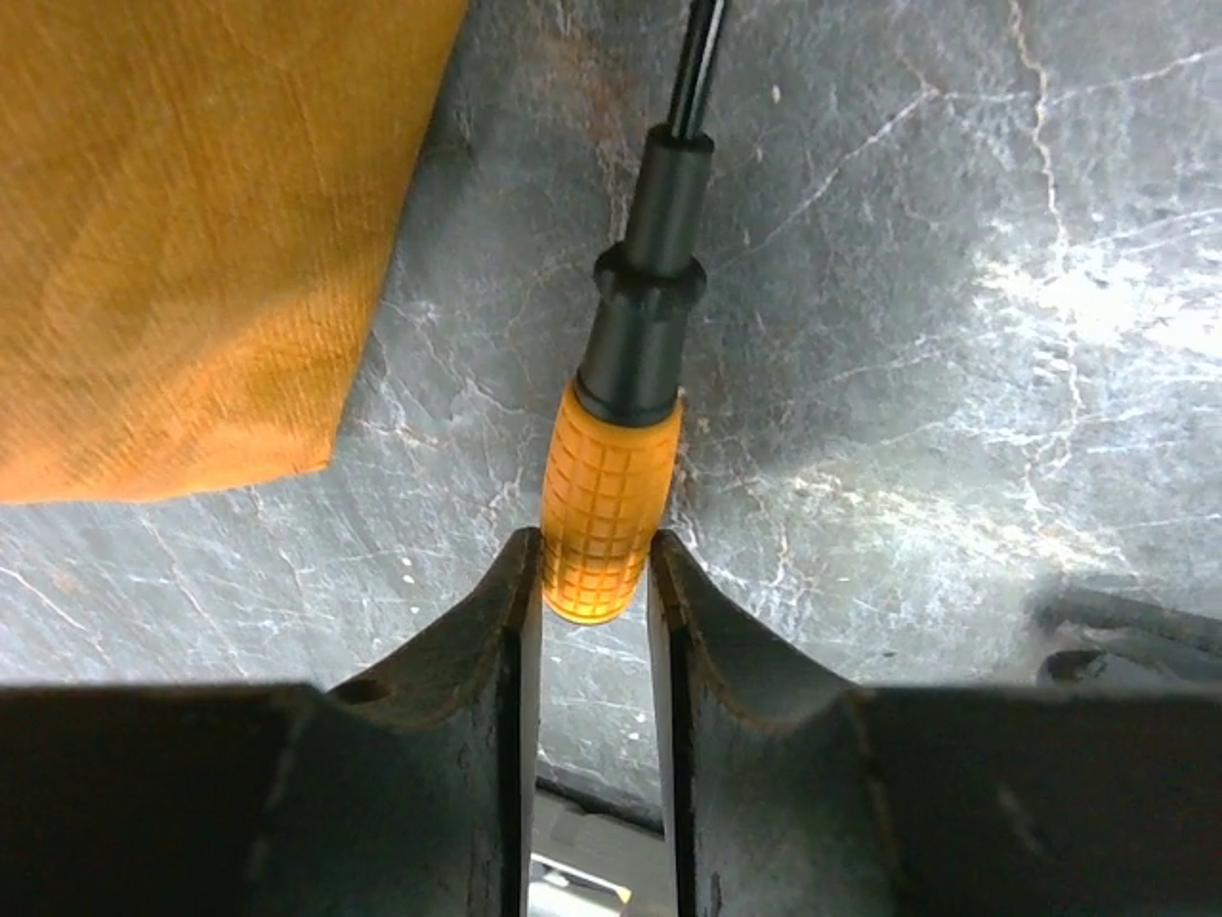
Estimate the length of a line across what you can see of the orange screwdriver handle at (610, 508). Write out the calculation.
True size ≈ 2.2 cm
Edges: (542, 495), (658, 518)
Size in the image = sqrt((658 - 542)^2 + (518 - 495)^2) = 118 px
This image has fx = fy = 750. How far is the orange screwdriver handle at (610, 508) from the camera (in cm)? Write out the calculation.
Depth = focal length * true size / size in the image = 750 * 2.2 / 118 = 14.0 cm
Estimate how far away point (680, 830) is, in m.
0.098
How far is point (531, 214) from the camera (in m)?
0.120
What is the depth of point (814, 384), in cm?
12.3
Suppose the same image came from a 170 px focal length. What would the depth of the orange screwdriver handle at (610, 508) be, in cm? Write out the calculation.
Depth = focal length * true size / size in the image = 170 * 2.2 / 118 = 3.2 cm
